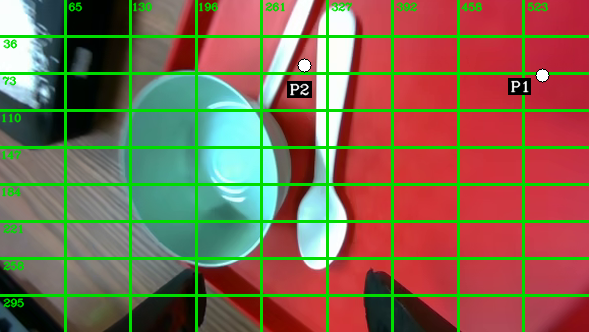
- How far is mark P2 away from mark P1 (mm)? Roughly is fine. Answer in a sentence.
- Mark P1 lies at a distance from mark P2 of about 129 mm.
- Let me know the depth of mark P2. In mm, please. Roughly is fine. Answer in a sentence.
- The z-distance from the camera to mark P2 is 213 mm.
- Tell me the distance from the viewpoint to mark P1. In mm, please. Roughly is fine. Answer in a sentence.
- In this image, the depth of mark P1 is roughly 168 mm.
